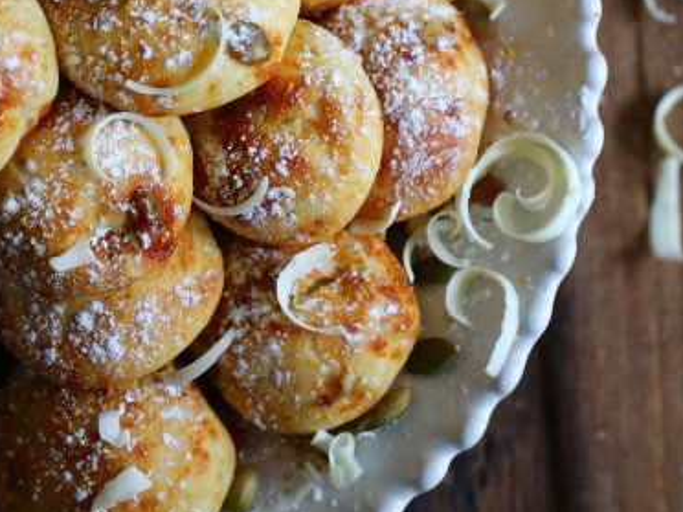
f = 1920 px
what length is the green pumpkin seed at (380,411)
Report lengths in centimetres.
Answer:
1.5 cm.
